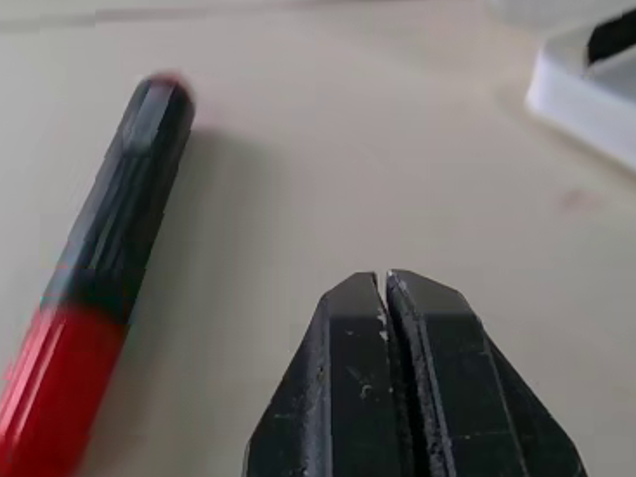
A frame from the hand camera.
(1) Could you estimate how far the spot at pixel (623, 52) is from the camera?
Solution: 21.7 centimeters
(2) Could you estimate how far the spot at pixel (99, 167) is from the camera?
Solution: 17.7 centimeters
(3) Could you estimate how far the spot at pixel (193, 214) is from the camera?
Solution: 17.3 centimeters
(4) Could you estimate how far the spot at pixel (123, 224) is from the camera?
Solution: 15.7 centimeters
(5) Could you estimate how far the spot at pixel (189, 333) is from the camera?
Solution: 14.5 centimeters
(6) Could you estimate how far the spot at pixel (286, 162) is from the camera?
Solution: 18.9 centimeters
